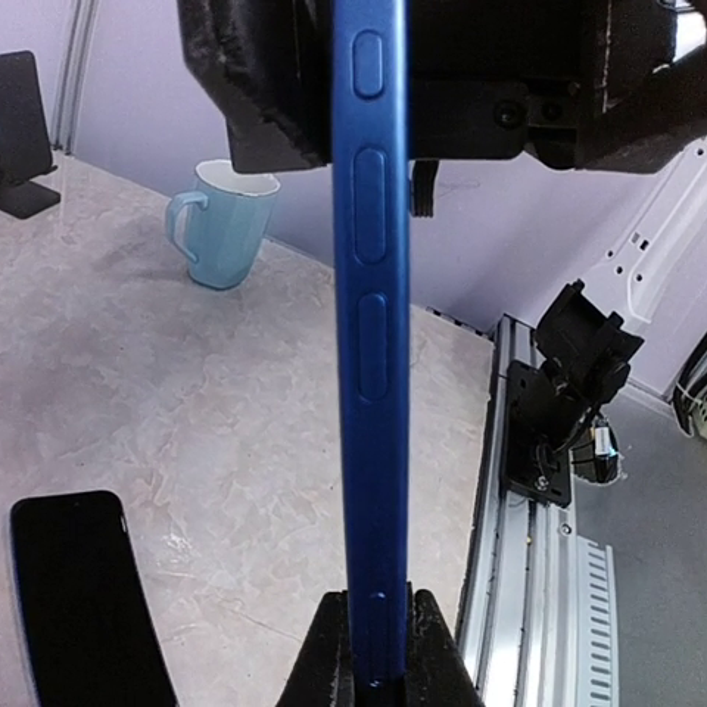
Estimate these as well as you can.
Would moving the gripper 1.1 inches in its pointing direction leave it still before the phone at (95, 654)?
Yes.
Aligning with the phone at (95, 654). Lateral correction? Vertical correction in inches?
left 5.5 and down 5.5
